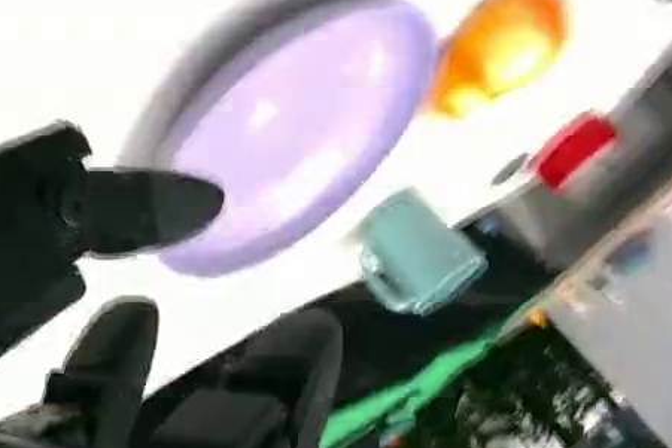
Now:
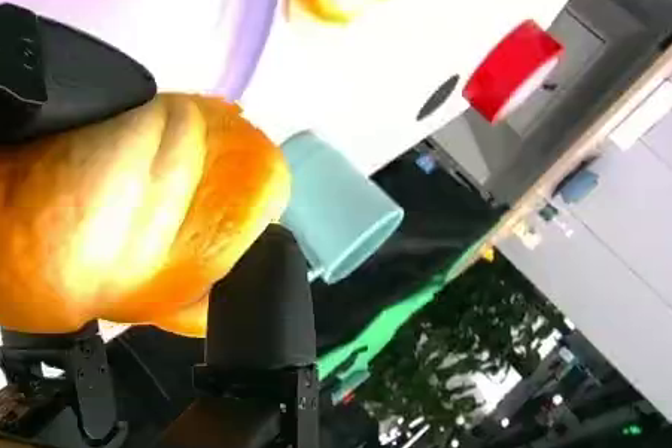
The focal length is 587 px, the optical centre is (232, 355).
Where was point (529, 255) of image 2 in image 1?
[576, 323]
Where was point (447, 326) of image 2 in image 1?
[489, 389]
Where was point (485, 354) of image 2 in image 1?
[525, 422]
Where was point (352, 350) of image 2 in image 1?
[405, 393]
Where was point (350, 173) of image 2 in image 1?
[435, 224]
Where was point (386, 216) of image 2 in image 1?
[467, 262]
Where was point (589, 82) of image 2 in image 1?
[643, 164]
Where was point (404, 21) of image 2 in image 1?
[491, 108]
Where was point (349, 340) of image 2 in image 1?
[404, 380]
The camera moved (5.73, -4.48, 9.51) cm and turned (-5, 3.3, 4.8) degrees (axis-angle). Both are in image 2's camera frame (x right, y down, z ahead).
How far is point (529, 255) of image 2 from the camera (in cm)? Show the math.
Same point in image 1: (576, 323)
Lens distortion: small
Without the rotation = (576, 323) rotated by (5, -3.3, -4.8) degrees = (529, 246)
Parallax in y = 246 - 255 = -9 px, too small to triangulate
Depth by eye ≈ 228.2 cm
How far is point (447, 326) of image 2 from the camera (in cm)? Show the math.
Same point in image 1: (489, 389)
Lens distortion: small
Without the rotation = (489, 389) rotated by (5, -3.3, -4.8) degrees = (450, 318)
Parallax in y = 318 - 326 = -8 px, too small to triangulate
Depth by eye ≈ 393.2 cm
